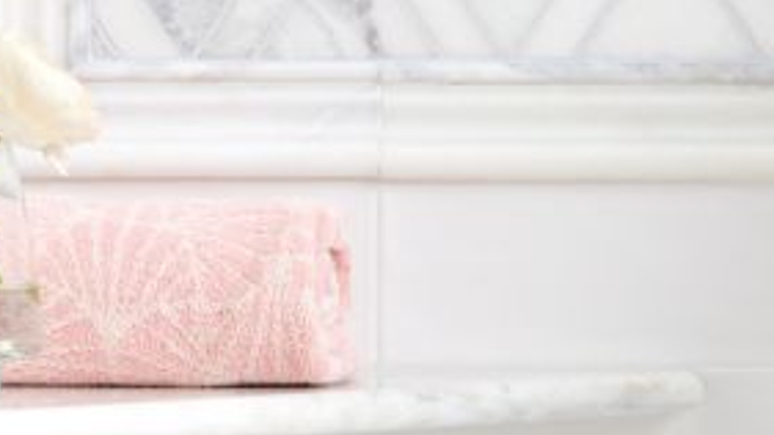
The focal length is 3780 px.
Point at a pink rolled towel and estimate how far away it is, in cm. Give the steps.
Pixel: (188, 293)
Endpoints: (39, 290), (348, 298)
Apparent span = √((348 - 39)² + (298 - 290)²) = 309 px
Real span ≈ 15.3 cm
Depth = focal length × real span / apparent span = 3780 × 15.3 / 309 = 187.2 cm
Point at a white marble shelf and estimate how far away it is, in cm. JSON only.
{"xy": [89, 422], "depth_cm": 175.8}
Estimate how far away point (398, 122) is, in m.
2.02
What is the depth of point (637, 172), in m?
2.01
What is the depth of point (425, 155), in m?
2.02
